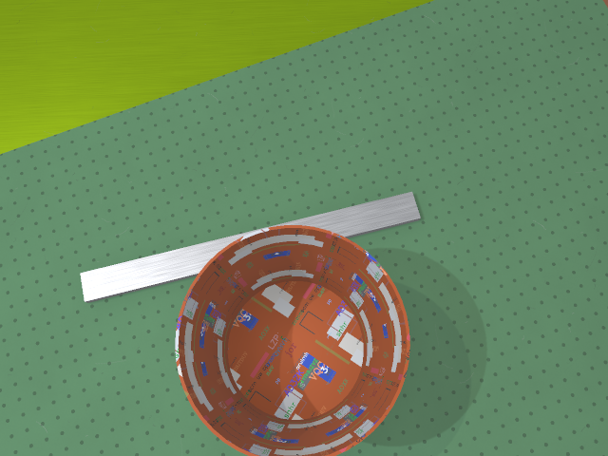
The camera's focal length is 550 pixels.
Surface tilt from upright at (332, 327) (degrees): 90
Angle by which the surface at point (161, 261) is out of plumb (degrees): 90
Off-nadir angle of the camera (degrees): 15
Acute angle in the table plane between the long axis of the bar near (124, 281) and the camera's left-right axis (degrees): 14
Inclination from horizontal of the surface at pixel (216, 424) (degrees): 83
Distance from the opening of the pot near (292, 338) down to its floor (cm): 9.0
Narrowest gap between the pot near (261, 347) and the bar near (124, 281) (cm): 1.6
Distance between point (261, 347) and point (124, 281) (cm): 9.7
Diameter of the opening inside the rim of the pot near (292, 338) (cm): 10.6
